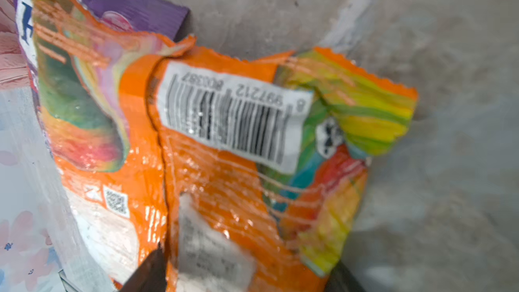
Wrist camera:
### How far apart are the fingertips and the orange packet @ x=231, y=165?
5.0 centimetres

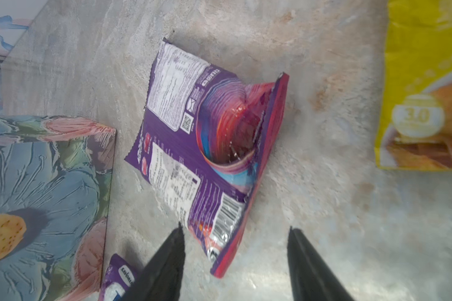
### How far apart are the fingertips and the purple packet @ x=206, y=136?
6.4 centimetres

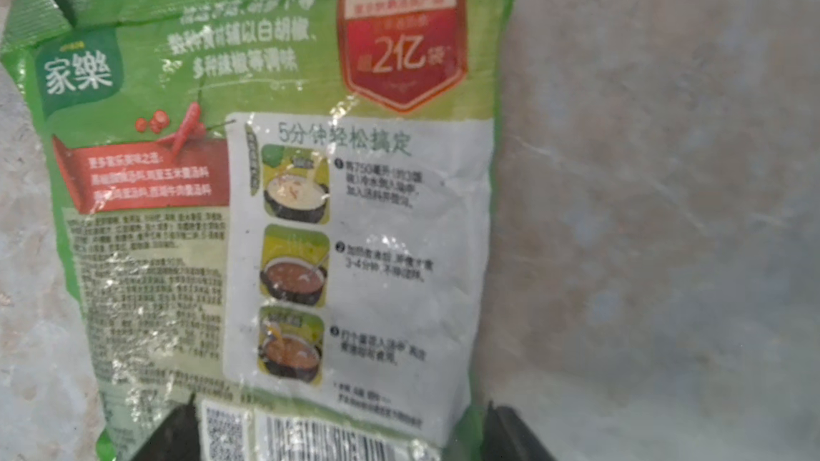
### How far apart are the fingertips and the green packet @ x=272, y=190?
4.7 centimetres

